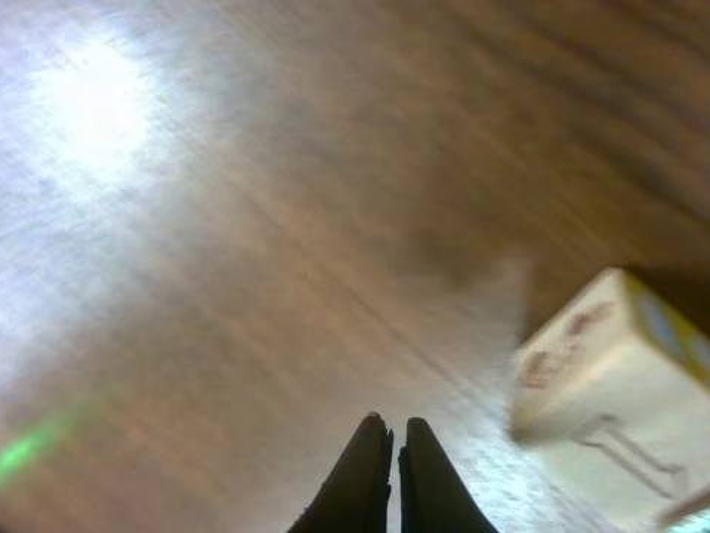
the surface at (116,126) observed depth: 13.0 cm.
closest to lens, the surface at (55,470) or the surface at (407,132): The surface at (407,132).
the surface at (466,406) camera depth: 12.0 cm.
